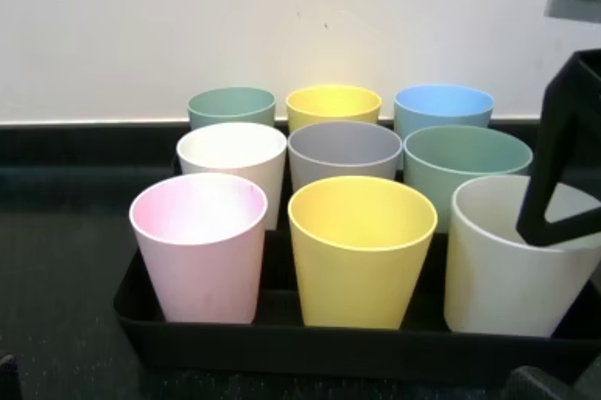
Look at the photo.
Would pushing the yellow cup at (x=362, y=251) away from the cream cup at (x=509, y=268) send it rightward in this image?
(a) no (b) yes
a

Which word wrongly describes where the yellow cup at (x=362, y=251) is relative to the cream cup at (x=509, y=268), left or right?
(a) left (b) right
b

